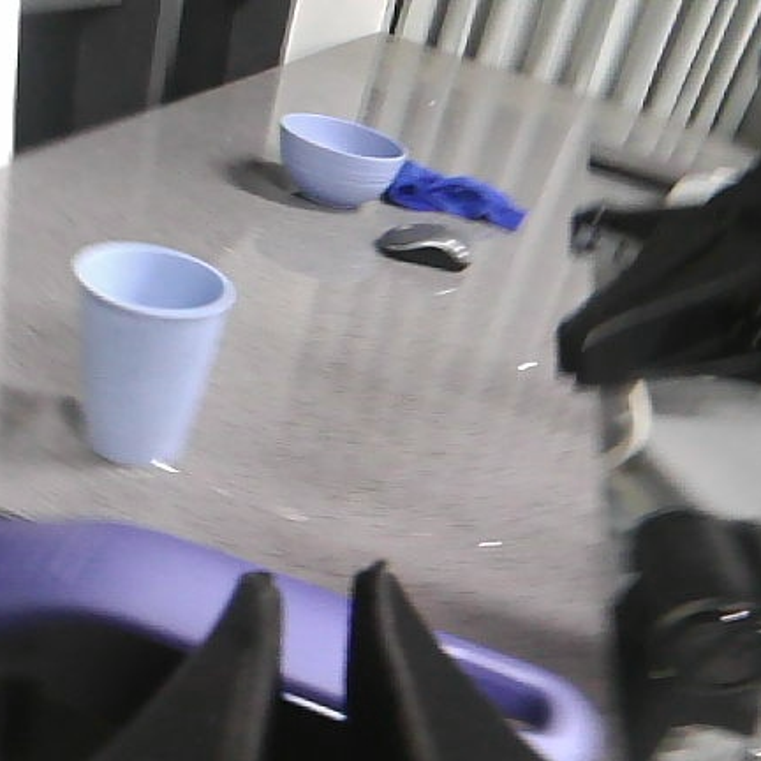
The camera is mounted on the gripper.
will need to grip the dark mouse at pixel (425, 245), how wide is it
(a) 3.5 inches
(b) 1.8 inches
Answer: (b)
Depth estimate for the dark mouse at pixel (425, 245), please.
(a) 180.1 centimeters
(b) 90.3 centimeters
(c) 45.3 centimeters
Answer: (b)
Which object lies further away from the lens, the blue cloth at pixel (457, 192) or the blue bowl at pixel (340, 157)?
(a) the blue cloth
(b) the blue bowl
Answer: (a)
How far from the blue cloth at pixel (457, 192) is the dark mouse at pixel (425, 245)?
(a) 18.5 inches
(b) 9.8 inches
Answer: (b)
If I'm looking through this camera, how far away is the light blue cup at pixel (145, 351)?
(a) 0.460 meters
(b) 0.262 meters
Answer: (a)
